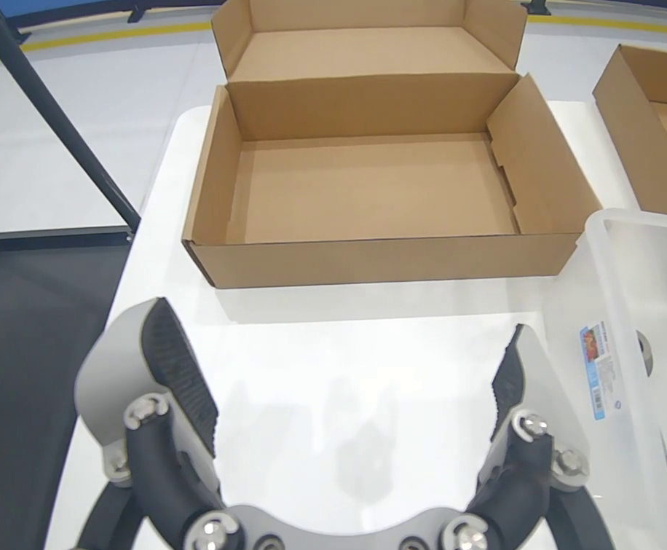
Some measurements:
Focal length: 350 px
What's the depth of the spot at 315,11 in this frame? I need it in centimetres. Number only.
48.2
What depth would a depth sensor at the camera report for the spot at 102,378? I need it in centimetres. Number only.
8.1
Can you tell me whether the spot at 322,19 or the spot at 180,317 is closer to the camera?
spot at 180,317
